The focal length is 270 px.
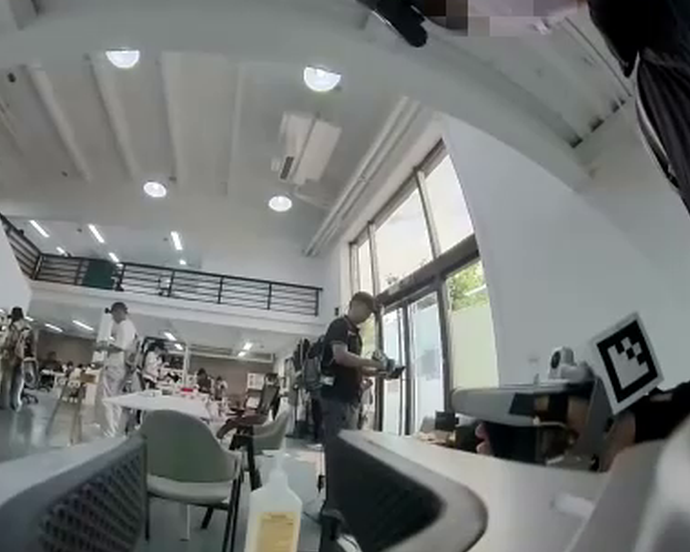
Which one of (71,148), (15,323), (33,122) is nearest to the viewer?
(15,323)

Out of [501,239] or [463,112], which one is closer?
[463,112]

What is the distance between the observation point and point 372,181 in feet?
17.920

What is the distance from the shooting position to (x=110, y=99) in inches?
148.12

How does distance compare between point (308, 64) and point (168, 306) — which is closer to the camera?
point (308, 64)

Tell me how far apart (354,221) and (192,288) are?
4.143m

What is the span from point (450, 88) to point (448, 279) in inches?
115.69

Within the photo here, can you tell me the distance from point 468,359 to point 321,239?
4580 mm

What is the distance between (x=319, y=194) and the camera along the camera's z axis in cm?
645.2

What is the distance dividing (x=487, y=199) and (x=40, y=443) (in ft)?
17.694

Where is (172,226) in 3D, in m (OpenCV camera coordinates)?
(-4.352, -1.392, 6.085)

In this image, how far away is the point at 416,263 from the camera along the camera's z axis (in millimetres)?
4722

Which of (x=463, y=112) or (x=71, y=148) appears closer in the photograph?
(x=463, y=112)

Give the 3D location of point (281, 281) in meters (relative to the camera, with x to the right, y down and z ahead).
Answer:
(-1.583, 0.126, 6.818)

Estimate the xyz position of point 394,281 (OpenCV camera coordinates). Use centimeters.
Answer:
(89.7, 9.4, 519.9)

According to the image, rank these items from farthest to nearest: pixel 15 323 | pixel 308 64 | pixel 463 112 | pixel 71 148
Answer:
1. pixel 71 148
2. pixel 15 323
3. pixel 463 112
4. pixel 308 64

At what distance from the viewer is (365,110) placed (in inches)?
197.69

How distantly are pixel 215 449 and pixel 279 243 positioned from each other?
662.5 cm

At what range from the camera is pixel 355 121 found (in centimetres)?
523.1

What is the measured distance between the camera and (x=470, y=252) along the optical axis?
357.0 cm

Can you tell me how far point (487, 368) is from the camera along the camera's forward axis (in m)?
3.124

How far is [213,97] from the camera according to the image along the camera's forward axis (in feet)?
15.005

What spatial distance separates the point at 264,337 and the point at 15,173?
28.193 feet
